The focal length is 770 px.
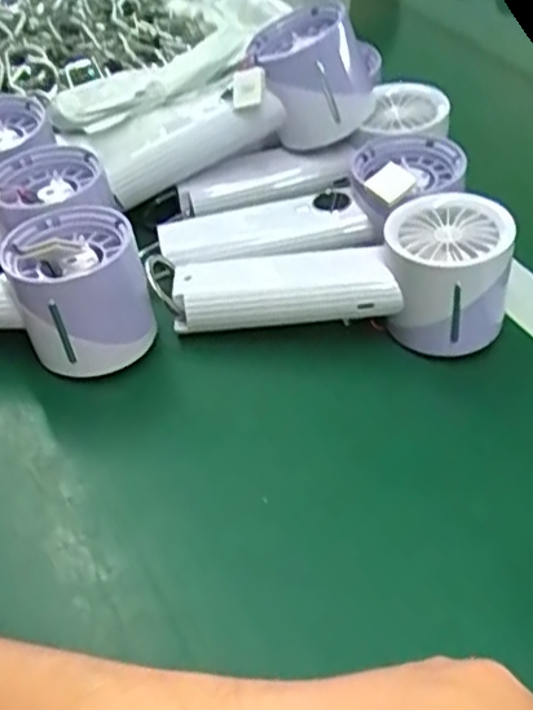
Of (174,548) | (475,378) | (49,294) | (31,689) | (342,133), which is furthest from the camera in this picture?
(342,133)

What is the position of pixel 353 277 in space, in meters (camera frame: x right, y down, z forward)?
(0.045, -0.040, 0.398)

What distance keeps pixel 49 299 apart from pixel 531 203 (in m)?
0.82

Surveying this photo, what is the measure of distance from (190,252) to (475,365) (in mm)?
165

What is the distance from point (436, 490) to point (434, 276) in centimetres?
10.2

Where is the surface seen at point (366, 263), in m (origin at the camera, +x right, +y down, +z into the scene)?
(0.052, -0.047, 0.401)

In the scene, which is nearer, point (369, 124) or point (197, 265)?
point (197, 265)

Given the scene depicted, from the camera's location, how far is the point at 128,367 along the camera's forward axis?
1.279 ft

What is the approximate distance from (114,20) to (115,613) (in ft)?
1.55

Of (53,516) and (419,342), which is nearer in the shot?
(53,516)

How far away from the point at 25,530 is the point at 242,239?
7.71 inches

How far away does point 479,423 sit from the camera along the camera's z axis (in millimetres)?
383

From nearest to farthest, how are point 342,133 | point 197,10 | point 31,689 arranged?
point 31,689, point 342,133, point 197,10

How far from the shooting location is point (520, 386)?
0.40 m

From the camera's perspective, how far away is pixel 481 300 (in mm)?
382

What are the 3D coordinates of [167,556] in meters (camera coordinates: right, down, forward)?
(-0.041, 0.083, 0.316)

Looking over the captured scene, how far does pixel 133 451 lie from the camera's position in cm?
35.7

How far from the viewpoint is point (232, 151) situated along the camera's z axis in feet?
1.55

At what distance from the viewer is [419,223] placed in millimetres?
393

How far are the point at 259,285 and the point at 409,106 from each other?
0.17 metres

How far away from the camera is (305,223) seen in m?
0.43

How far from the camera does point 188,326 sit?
1.324 feet

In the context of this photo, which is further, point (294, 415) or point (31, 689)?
point (294, 415)
